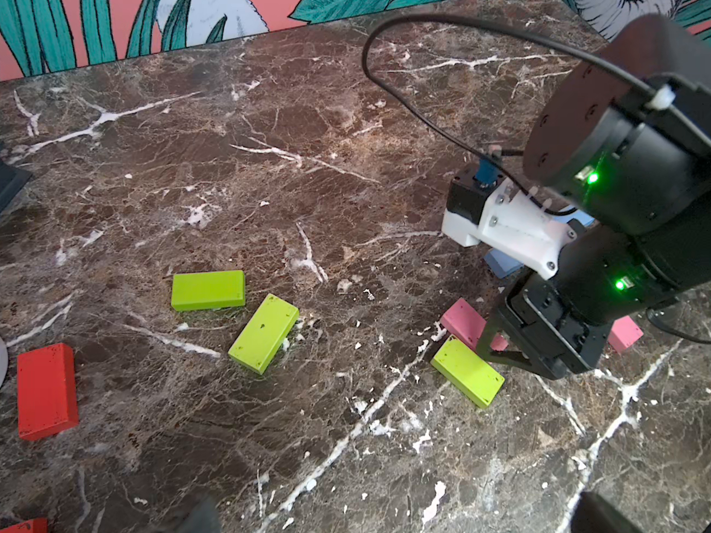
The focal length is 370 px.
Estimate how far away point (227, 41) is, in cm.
48.6
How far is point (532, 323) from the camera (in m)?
0.245
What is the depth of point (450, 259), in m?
0.391
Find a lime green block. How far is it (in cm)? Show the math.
Location: (473, 376)
Edges: (441, 348), (495, 395)
Apparent span = √((495 − 441)² + (395 − 348)²) = 72 px
Real span ≈ 6.0 cm
Depth = focal length × real span ÷ apparent span = 370 × 6.0 ÷ 72 = 30.8 cm
